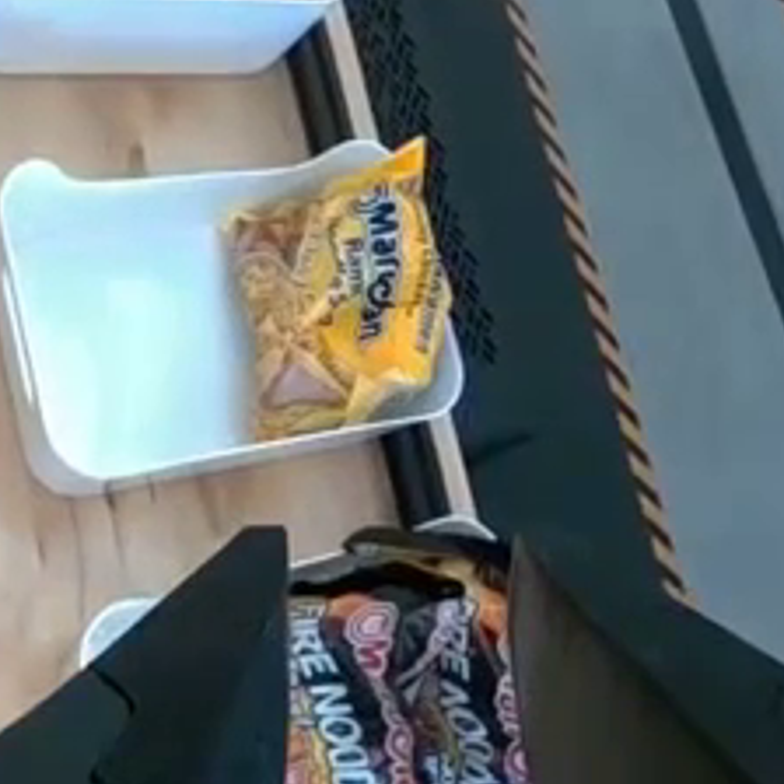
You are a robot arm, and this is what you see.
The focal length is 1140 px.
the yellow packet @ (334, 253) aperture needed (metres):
0.096
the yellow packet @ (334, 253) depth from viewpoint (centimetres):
51.7
